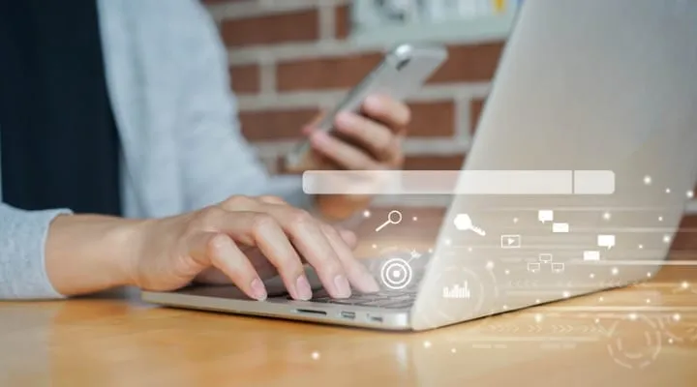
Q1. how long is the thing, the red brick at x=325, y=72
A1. about 0.19 m

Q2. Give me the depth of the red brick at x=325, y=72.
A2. about 2.44 m

